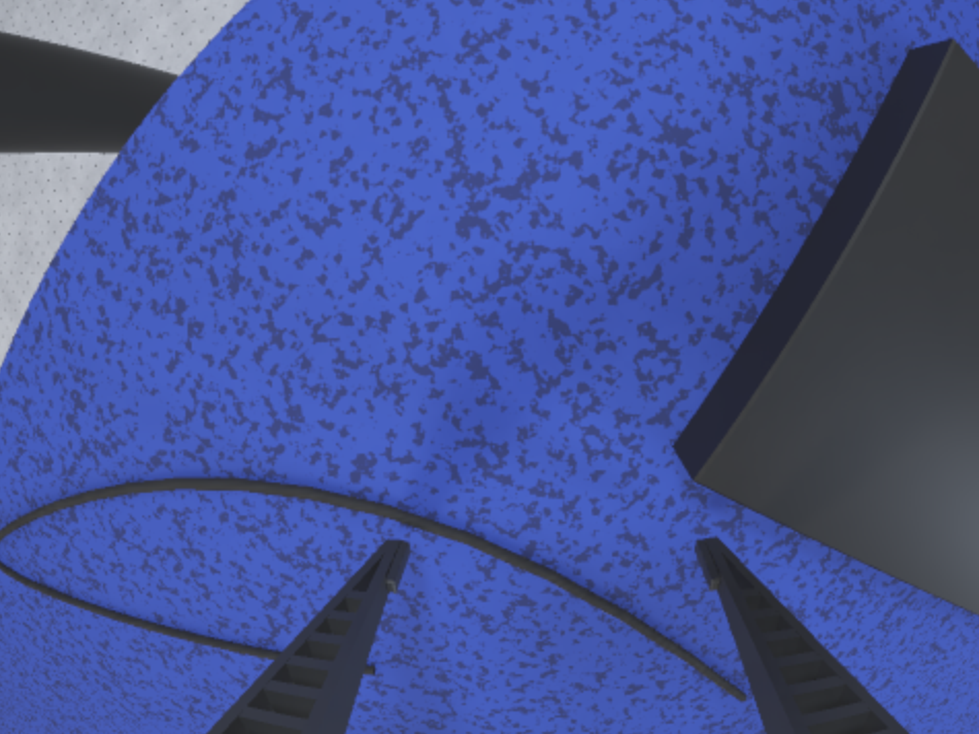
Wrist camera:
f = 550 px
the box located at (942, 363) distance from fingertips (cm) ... 11.5
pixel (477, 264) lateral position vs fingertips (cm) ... left by 1.7
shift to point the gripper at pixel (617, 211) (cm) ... right by 1.6, up by 8.5
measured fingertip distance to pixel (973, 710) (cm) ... 31.0
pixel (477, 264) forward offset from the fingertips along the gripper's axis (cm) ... 0.6
